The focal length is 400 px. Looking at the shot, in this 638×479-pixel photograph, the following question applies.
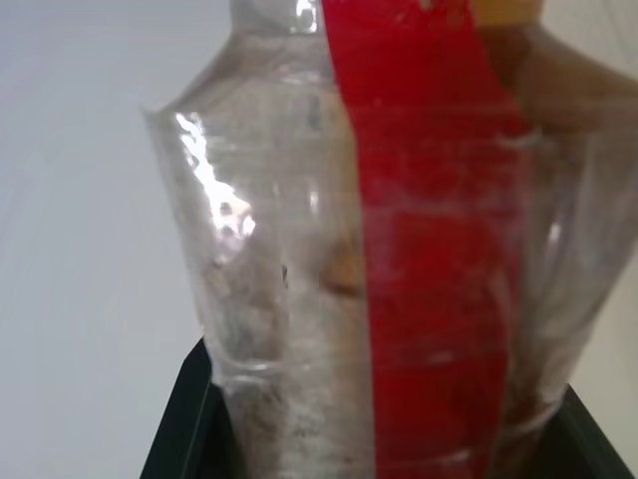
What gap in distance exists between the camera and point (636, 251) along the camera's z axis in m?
0.140

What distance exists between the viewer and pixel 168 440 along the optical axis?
6.0 cm

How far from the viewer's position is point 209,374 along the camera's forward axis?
6.8 centimetres

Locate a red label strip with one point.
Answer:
(419, 249)

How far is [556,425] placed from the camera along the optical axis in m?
0.069

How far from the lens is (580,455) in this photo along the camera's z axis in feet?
0.206

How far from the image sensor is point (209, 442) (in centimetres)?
6.1

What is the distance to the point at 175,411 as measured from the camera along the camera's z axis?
6.4cm

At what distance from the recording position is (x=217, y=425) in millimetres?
64

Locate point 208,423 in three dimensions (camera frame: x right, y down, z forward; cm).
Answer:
(-1.7, 2.9, 6.1)
